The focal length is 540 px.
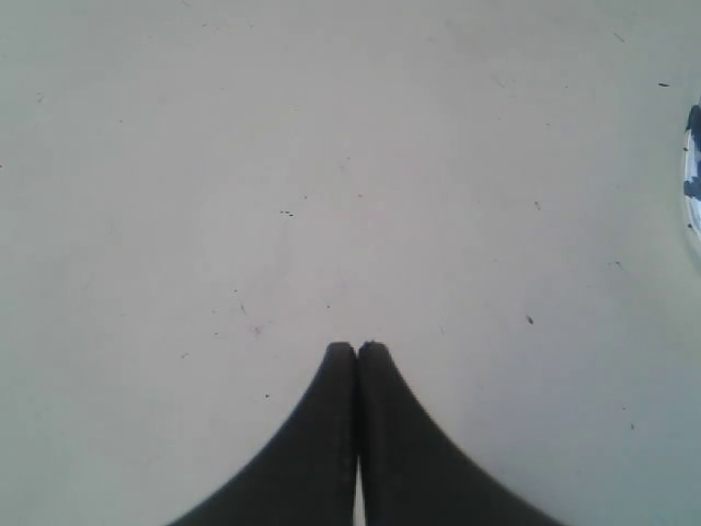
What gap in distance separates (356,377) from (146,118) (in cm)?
35.8

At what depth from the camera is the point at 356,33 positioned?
0.452m

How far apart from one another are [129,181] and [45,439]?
170 mm

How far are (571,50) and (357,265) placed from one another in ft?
0.820

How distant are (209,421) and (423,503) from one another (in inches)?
7.69

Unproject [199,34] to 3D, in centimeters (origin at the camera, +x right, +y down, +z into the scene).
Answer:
(-13.2, -18.1, 48.0)

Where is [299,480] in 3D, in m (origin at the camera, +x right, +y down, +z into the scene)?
(-0.006, 0.030, 0.068)

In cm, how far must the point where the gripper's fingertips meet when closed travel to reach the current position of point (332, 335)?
14.2

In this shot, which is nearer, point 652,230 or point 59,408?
point 59,408

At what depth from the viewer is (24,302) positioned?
0.293 meters

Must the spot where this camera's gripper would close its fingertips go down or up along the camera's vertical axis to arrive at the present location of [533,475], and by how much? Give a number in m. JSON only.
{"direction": "down", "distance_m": 0.060}

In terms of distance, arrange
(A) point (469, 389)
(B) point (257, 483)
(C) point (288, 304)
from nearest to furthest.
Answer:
(B) point (257, 483)
(A) point (469, 389)
(C) point (288, 304)

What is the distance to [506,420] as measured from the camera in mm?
226

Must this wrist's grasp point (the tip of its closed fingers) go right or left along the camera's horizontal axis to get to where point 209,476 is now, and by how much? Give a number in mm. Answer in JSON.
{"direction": "left", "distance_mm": 59}

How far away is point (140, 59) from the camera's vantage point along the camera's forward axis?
0.462m

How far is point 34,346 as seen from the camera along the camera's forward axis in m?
0.274

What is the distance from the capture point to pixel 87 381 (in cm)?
25.7

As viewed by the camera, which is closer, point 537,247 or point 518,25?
point 537,247

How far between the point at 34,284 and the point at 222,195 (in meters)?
0.114

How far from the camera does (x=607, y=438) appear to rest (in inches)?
8.57

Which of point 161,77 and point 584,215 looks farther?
point 161,77

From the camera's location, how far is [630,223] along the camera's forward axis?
0.290m

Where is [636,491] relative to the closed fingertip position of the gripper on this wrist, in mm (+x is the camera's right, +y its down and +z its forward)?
(106, 63, 85)

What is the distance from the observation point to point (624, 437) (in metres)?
0.217

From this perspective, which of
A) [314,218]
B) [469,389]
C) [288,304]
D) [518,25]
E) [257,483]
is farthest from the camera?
[518,25]

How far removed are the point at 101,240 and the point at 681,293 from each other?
1.018 ft

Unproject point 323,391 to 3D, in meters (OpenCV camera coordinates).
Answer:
(-0.004, 0.026, 0.093)
